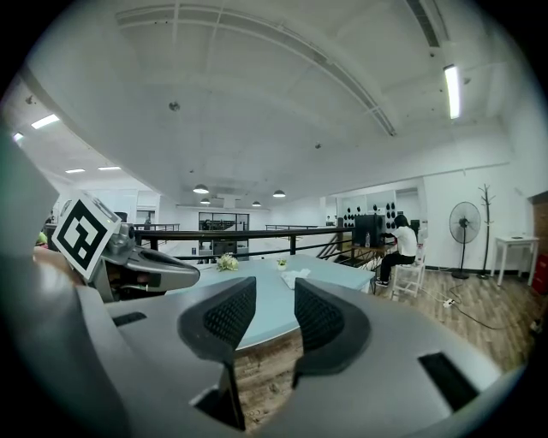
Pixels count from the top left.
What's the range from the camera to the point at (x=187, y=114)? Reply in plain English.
It's roughly 2.12 m from the lens.
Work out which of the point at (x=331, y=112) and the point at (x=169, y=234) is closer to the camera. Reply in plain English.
The point at (x=169, y=234) is nearer the lens.
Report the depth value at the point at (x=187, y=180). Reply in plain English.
Roughly 5.35 m.
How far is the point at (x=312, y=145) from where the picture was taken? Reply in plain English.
It's about 3.59 m away.
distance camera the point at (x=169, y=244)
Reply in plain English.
Somewhere near 4.58 m.
